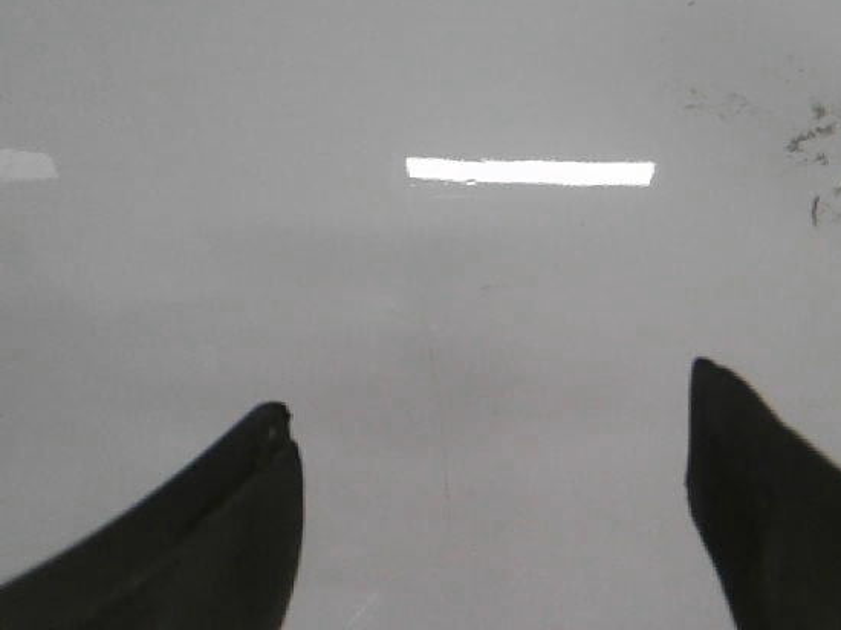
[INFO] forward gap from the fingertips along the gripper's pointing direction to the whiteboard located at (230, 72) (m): 0.254
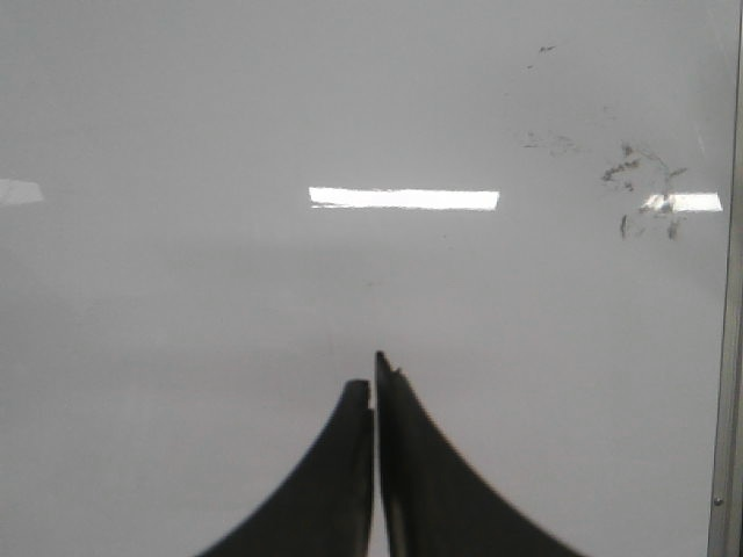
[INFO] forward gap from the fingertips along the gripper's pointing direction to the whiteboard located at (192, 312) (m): 0.224
